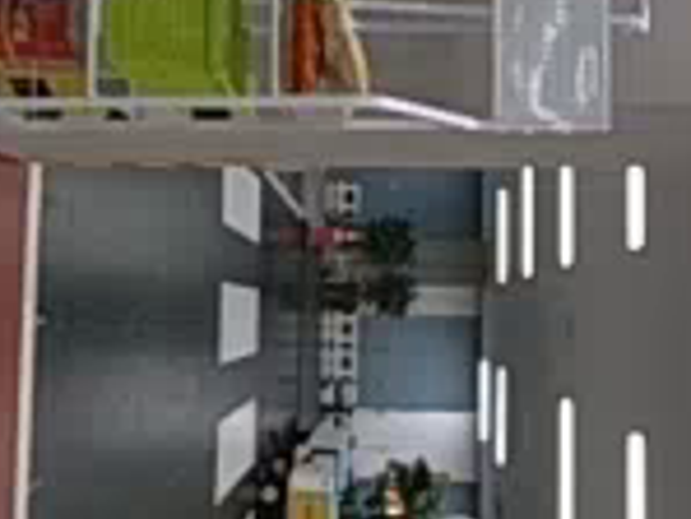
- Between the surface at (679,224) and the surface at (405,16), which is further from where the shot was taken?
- the surface at (679,224)
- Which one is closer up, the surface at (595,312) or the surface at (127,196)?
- the surface at (127,196)
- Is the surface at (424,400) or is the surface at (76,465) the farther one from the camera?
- the surface at (424,400)
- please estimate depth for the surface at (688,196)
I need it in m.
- 5.44 meters
